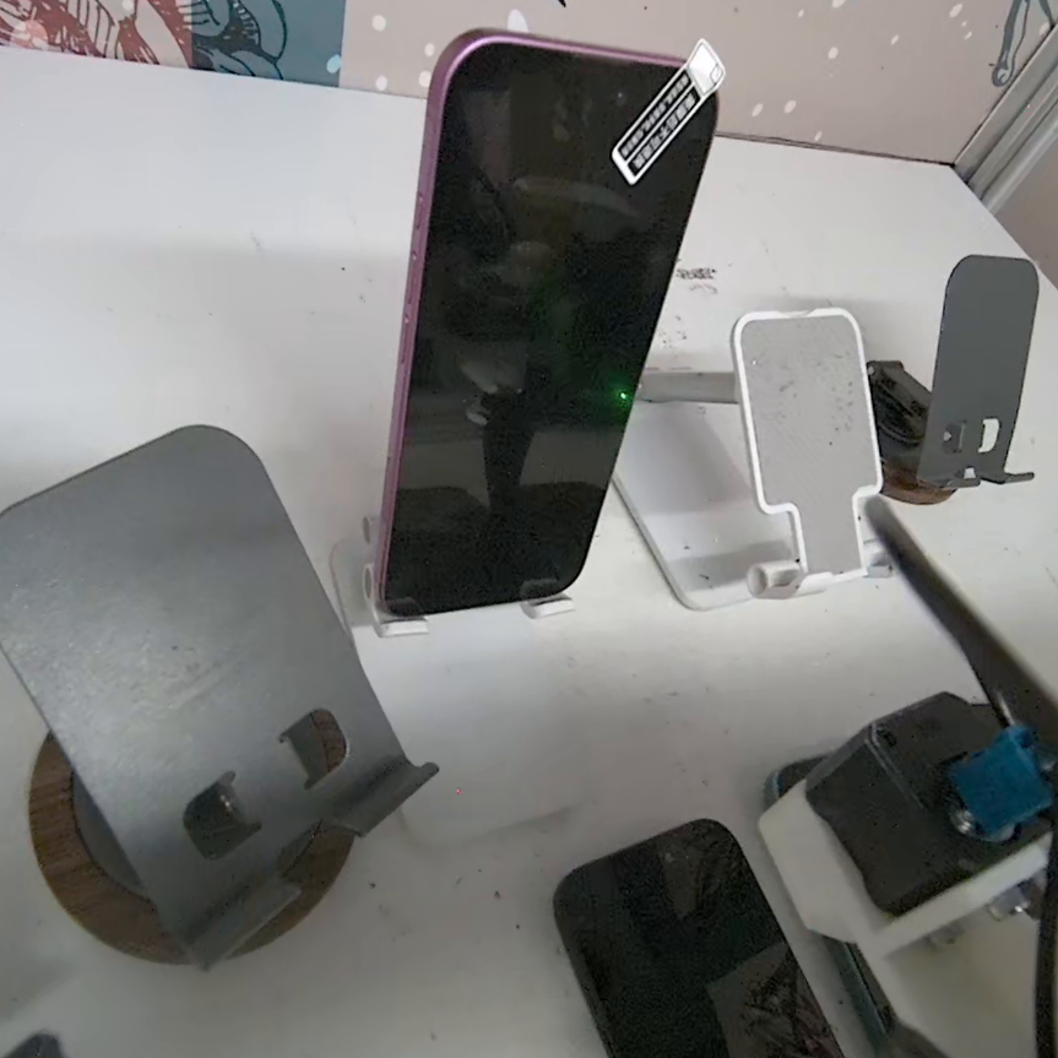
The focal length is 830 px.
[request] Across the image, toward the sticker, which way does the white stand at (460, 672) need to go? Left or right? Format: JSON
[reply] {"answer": "right"}
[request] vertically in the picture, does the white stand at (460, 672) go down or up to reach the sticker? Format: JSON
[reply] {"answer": "up"}
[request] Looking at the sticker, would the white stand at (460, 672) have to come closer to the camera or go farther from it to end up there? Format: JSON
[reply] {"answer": "closer"}
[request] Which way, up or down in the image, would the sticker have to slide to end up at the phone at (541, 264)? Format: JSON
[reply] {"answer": "down"}
